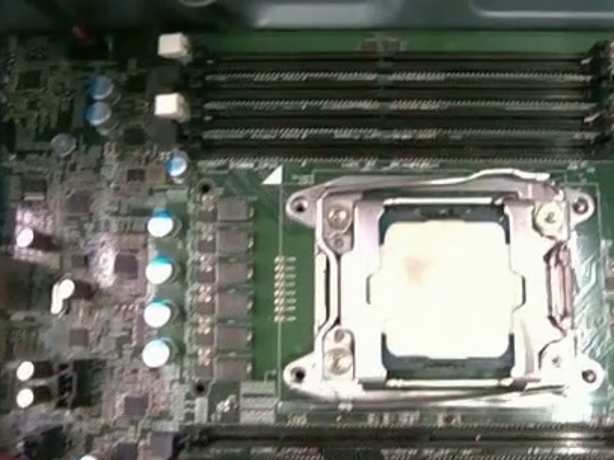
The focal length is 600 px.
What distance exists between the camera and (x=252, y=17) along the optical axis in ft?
0.684

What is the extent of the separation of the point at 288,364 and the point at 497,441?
7.1 centimetres

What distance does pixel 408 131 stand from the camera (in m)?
0.204

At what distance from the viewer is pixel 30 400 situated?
0.184 meters

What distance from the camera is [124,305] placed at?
199mm

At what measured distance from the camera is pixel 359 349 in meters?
0.189

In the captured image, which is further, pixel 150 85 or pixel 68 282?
pixel 150 85

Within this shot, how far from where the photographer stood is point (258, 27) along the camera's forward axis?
0.212 meters

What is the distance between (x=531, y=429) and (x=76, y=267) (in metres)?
0.157

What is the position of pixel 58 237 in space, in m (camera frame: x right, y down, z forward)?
(-0.084, 0.003, 0.203)

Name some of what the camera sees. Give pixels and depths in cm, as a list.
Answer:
- cpu (444,288): 18.9 cm

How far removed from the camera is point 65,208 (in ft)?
0.671

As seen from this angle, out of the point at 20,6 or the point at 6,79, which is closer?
the point at 20,6

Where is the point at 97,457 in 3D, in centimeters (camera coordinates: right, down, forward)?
(-6.5, 7.1, 18.6)

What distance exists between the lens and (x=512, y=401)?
189 mm

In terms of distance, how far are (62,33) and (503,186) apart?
0.162 m

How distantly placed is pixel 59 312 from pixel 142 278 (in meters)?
0.029
